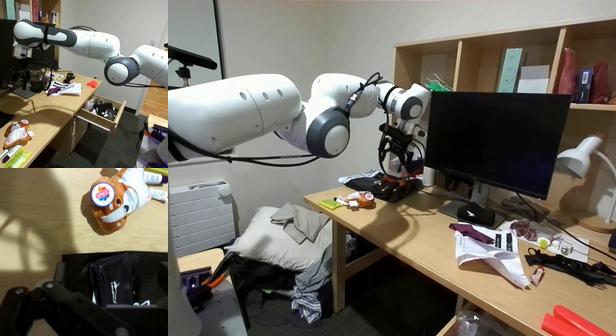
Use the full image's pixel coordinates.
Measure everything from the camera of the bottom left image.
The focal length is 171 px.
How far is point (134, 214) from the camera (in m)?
0.38
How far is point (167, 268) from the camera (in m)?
0.14
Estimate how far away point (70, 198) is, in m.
0.32
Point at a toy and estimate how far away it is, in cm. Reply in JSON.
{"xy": [133, 196], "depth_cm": 29.3}
